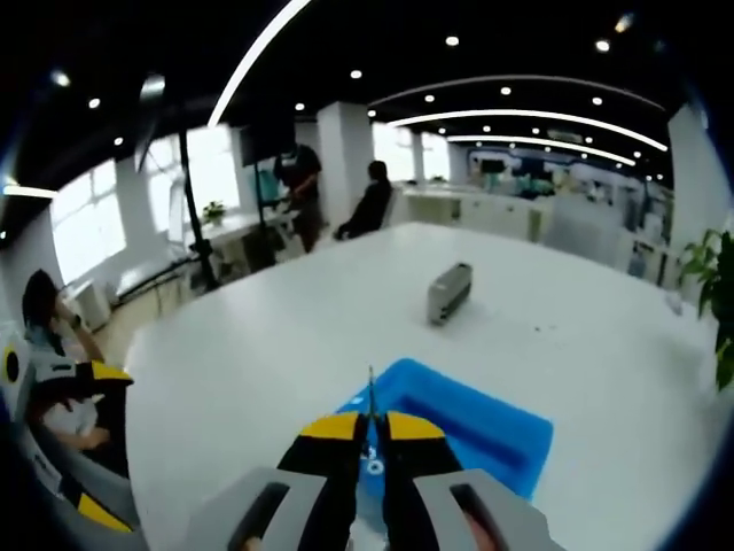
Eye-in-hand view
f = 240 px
The nearer to the camera, of the point at <179, 202> and the point at <232, 131>, is the point at <179, 202>.
The photo places the point at <200, 357> at a depth of 34 centimeters.
The camera is separated from the point at <195, 365> by 32 centimeters.
The point at <217, 457> sits 18 centimeters from the camera.
The direct distance between the point at <481, 454> and the point at <179, 202> works out to 85 centimeters.
Measured in 3D, the distance from the point at <232, 131> to the point at <328, 137> is 172 centimeters.
